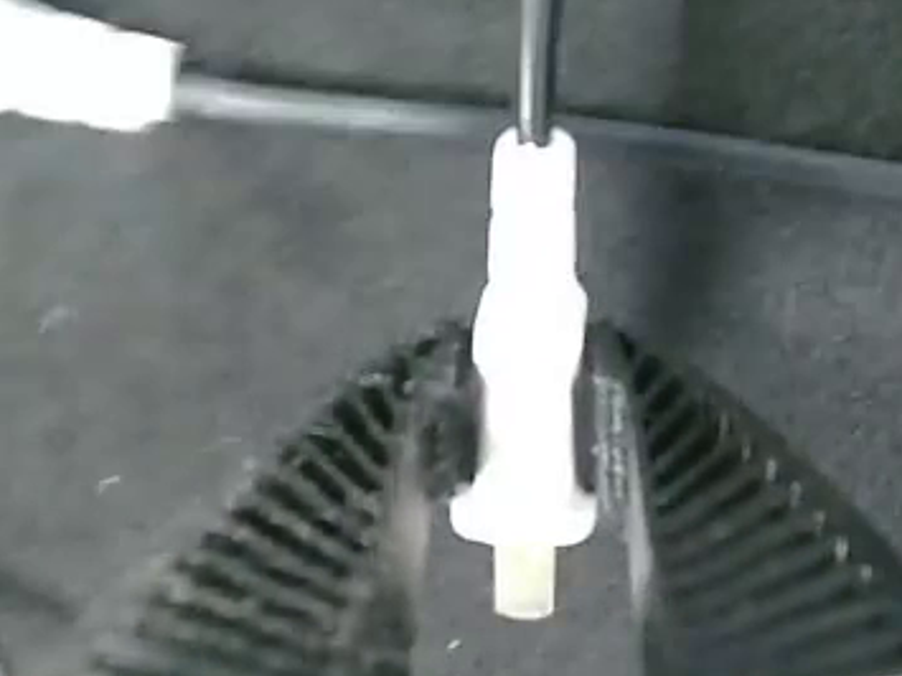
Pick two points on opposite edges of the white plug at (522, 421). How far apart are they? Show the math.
Real size ≈ 5.3 cm
Opposite edges: (522, 143), (522, 618)
Apparent size = 618 − 143 = 475 px
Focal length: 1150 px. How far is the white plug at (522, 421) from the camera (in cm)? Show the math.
Depth = focal length × real size / apparent size = 1150 × 5.3 / 475 = 12.8 cm
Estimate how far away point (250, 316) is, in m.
0.149
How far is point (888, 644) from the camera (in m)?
0.086
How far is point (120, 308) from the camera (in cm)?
15.0
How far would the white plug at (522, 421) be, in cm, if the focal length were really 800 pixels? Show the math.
Depth = focal length × real size / apparent size = 800 × 5.3 / 475 = 8.9 cm
